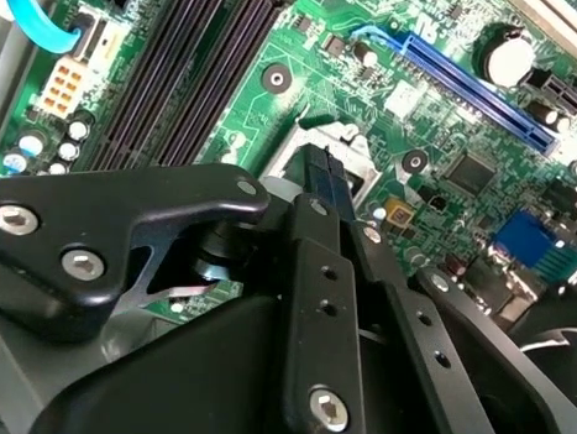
Along the camera's viewing axis, the spot at pixel <56, 62> is 15.9 cm out.
Of the spot at pixel <5, 263> and the spot at pixel <203, 233>, the camera is closer to the spot at pixel <5, 263>.
The distance from the camera to the spot at pixel <72, 110> comes out to 17.1 cm.
Looking through the camera, the spot at pixel <440, 170> is about 22.1 cm away.
